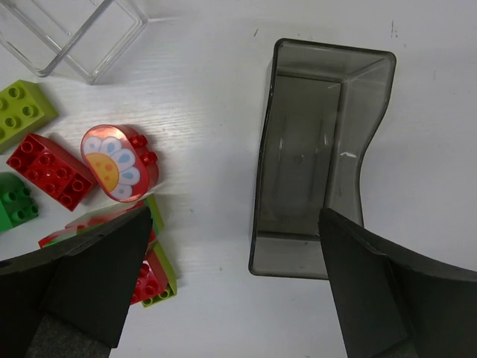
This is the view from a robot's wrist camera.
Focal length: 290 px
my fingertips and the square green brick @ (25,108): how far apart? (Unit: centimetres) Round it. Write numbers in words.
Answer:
nineteen centimetres
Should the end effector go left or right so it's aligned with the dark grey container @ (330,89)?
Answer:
right
